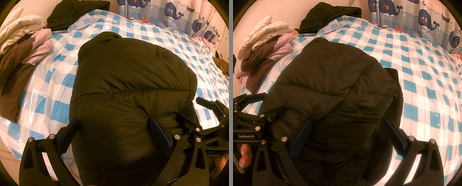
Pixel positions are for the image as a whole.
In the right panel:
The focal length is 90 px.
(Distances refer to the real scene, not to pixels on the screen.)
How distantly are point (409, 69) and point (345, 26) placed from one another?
598 mm

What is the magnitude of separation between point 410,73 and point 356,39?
420mm

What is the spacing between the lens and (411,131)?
6.99 inches

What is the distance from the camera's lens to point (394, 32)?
504 millimetres

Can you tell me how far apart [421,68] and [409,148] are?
0.441 metres

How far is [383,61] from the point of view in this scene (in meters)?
0.355

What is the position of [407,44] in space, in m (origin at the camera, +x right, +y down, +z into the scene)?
(0.410, -0.357, 0.435)

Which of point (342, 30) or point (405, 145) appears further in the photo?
point (342, 30)

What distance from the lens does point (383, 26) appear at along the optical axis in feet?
2.258

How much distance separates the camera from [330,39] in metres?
0.520

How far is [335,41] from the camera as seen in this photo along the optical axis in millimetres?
511

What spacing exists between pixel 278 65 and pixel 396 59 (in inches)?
23.79

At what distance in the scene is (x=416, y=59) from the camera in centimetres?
35.8

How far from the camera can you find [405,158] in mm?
44

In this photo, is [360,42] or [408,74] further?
[360,42]

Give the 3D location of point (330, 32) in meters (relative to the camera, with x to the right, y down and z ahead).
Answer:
(-0.135, -0.497, 0.551)

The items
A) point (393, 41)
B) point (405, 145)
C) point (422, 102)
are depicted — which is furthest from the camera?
point (393, 41)
